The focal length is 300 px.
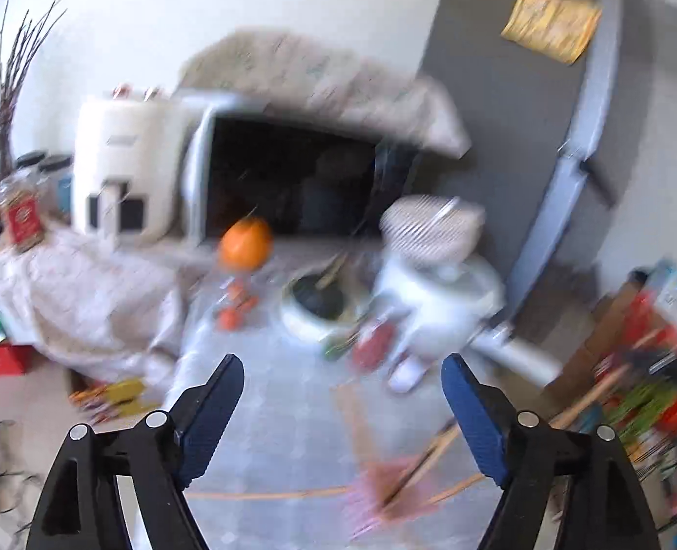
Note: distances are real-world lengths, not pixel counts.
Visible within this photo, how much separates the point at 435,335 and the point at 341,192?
1.114ft

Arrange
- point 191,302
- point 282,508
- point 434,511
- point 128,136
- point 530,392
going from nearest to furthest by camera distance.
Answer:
point 434,511 < point 282,508 < point 128,136 < point 191,302 < point 530,392

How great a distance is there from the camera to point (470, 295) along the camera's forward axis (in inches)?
19.54

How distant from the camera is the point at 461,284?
52.4 cm

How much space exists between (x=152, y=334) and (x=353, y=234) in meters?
0.509

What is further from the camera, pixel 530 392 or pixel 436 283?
pixel 530 392

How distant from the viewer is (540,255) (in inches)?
22.35

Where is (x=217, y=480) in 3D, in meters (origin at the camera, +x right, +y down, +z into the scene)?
(-0.155, 0.261, 0.294)

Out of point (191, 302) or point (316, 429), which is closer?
point (316, 429)

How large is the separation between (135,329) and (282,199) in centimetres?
41.7

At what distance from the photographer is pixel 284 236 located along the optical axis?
60.6 cm

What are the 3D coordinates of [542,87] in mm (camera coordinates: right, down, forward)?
(476, -447, 482)

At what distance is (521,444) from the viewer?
0.062 metres

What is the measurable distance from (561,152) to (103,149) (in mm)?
909

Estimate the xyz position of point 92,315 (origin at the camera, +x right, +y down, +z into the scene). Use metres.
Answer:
(-0.490, 0.076, 0.443)

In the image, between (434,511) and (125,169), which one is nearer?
(434,511)

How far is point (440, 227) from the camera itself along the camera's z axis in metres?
0.465

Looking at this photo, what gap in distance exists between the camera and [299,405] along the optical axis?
1.420ft

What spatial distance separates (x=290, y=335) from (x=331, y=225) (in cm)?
25.6

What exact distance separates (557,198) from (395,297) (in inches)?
17.21

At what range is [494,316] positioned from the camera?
0.682m

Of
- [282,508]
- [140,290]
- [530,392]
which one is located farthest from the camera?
[530,392]

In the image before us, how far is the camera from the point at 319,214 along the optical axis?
61.6 centimetres
